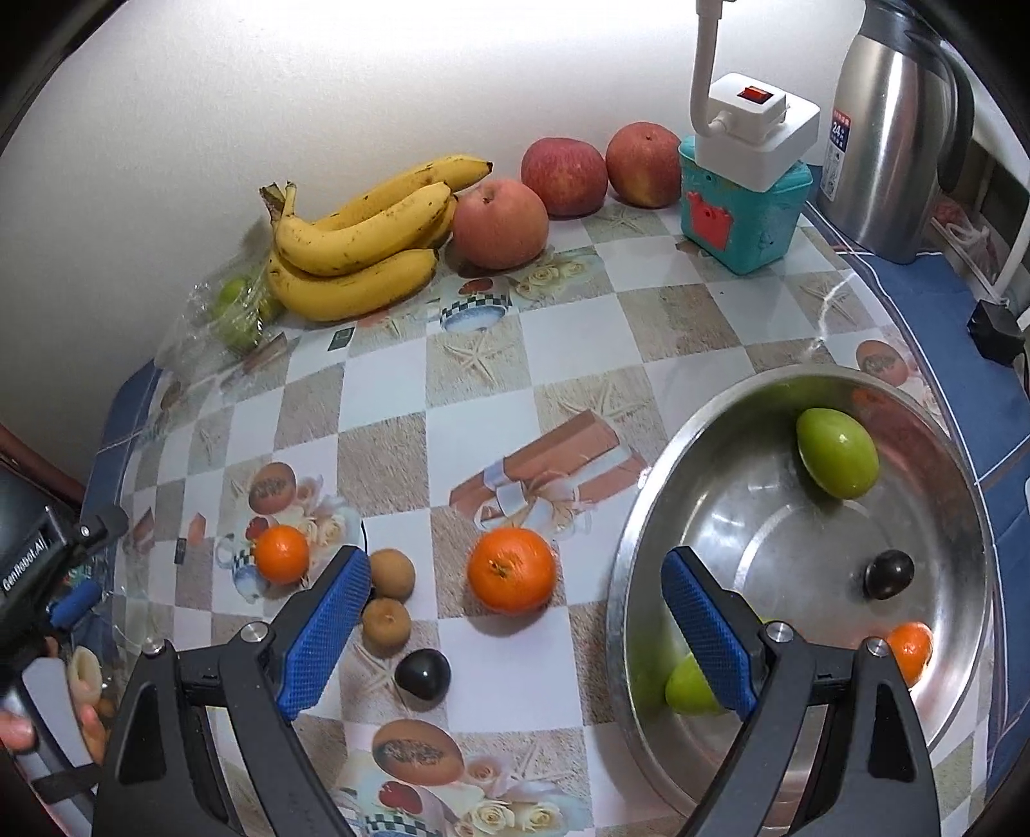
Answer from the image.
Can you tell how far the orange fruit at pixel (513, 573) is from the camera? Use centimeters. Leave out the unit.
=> 15.6
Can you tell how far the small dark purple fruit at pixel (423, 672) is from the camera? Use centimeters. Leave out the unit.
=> 15.7
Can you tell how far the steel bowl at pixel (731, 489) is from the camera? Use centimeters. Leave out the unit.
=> 17.6
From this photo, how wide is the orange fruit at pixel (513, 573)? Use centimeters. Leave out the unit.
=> 3.8
